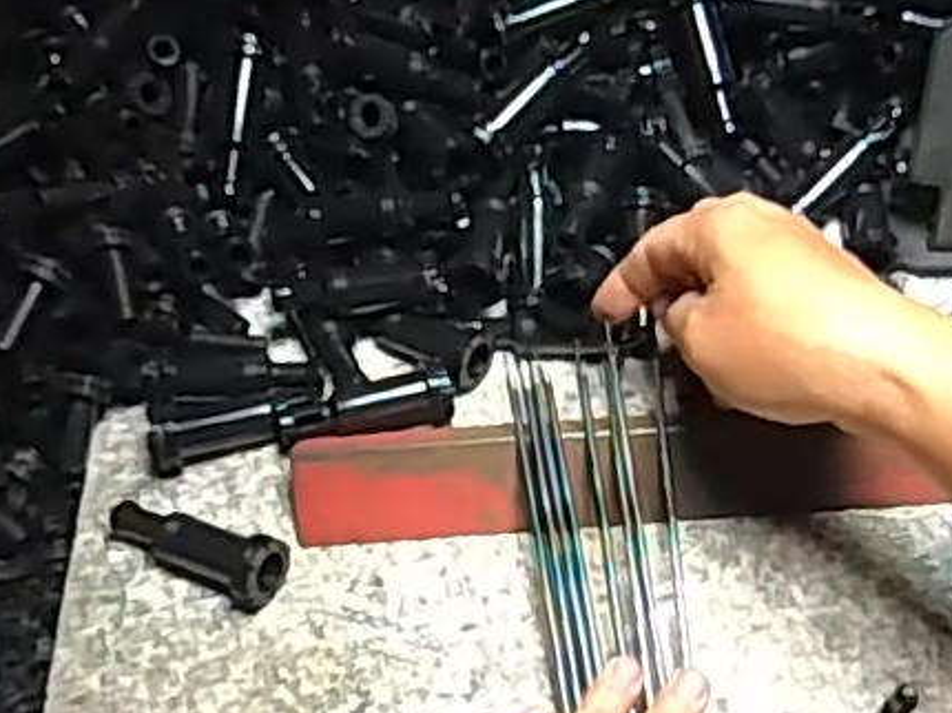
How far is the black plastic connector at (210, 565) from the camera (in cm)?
44.9
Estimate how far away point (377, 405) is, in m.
0.467
